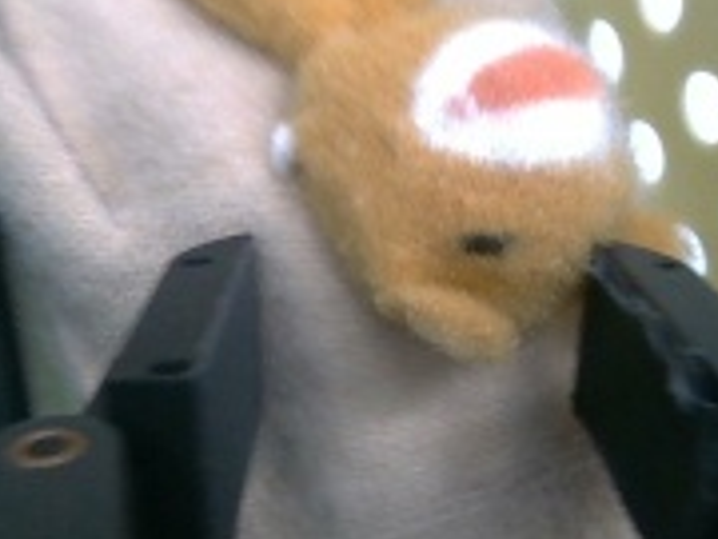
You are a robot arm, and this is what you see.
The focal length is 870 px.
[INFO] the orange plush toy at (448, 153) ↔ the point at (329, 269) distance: 0.02 metres
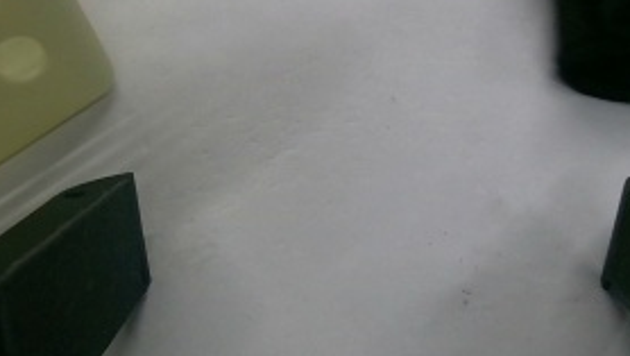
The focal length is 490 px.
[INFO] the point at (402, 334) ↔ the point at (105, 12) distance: 0.11 metres
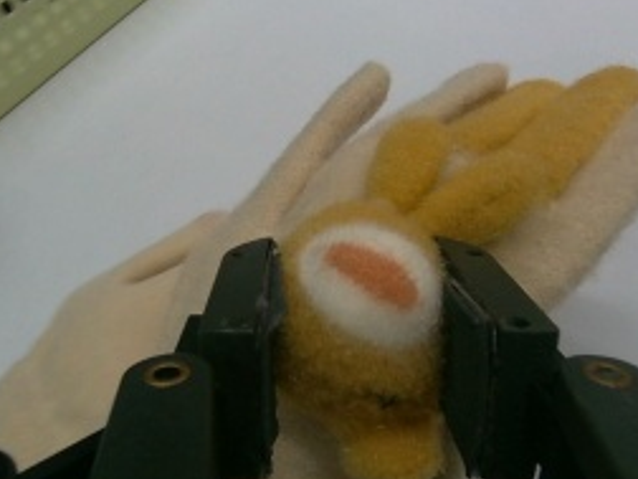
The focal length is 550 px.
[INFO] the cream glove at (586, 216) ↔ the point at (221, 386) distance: 0.07 metres
